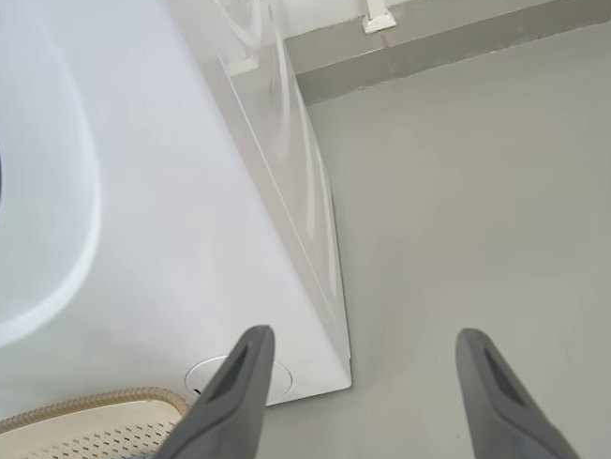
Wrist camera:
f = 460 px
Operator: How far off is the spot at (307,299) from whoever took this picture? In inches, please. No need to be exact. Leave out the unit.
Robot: 15
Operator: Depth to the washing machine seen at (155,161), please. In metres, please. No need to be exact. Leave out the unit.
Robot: 0.29
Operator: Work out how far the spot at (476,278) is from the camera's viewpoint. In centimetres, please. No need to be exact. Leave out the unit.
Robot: 54
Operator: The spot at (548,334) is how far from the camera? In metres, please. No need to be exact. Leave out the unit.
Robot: 0.46
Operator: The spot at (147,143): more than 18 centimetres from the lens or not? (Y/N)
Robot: Y.
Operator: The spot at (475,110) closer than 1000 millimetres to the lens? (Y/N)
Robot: Y.
